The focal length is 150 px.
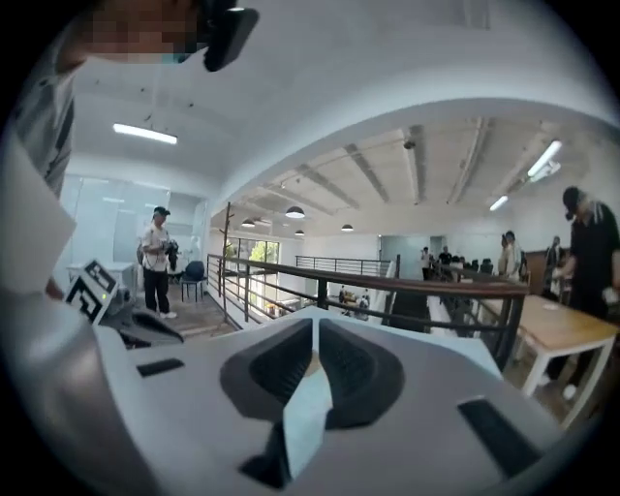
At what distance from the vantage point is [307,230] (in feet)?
24.345

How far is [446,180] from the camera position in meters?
3.385

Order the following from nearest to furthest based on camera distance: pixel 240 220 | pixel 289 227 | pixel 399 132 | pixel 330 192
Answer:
pixel 399 132 → pixel 330 192 → pixel 240 220 → pixel 289 227

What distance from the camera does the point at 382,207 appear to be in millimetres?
5810

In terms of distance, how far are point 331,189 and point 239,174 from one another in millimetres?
3334

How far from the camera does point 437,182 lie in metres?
3.619

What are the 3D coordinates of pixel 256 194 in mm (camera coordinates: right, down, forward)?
(-2233, -1977, 5048)

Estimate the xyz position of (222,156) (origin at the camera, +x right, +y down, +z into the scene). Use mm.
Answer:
(-2428, -2351, 3058)

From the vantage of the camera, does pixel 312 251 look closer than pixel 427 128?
No

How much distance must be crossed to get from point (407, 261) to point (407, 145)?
483.5cm

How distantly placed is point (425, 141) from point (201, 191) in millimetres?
5155

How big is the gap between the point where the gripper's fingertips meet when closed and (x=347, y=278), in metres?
0.887

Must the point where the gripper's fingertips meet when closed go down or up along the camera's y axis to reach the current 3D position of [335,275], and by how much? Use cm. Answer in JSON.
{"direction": "down", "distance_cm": 14.3}

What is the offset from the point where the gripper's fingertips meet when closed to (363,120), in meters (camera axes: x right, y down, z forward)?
(0.353, -0.990, 0.753)

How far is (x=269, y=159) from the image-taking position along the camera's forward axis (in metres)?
1.607

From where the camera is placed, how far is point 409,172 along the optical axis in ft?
11.786

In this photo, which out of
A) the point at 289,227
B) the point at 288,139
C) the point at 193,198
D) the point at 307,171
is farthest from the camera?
the point at 289,227

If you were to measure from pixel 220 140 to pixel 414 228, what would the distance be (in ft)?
21.933

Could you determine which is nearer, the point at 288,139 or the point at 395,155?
the point at 288,139

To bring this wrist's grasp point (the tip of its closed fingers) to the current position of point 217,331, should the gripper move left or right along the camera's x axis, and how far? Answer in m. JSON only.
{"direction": "left", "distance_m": 1.316}

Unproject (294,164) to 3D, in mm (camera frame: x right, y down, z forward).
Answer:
(-250, -922, 1490)

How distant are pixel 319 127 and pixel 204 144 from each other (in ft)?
10.605

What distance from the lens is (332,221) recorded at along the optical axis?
6.842m

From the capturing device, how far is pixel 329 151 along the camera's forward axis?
4.111 feet

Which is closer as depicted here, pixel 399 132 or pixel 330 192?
pixel 399 132

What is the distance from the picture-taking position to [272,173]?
5.570 ft

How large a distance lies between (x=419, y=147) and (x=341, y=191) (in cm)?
310.3
